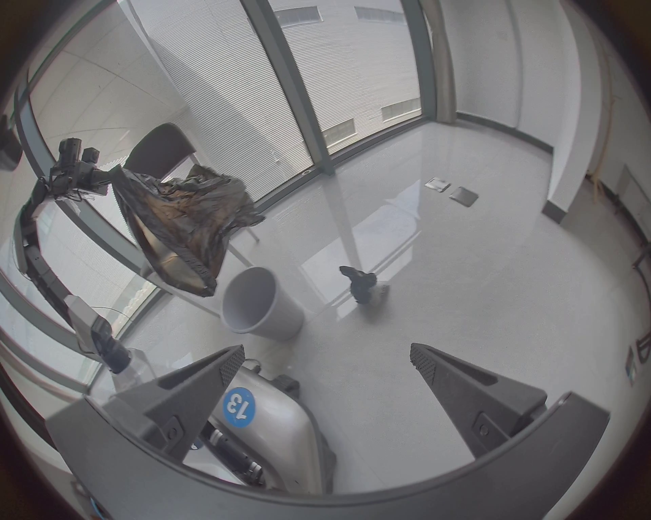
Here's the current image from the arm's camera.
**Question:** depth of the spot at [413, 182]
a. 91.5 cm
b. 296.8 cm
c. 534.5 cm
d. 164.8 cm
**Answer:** a.

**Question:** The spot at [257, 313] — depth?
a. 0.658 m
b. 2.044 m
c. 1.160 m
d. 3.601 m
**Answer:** a.

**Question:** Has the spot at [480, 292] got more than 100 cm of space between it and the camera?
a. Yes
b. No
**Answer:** b.

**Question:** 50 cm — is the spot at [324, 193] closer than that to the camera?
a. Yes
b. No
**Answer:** b.

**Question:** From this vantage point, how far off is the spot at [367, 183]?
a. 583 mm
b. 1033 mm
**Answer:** b.

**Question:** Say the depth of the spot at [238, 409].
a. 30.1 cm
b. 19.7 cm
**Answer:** a.

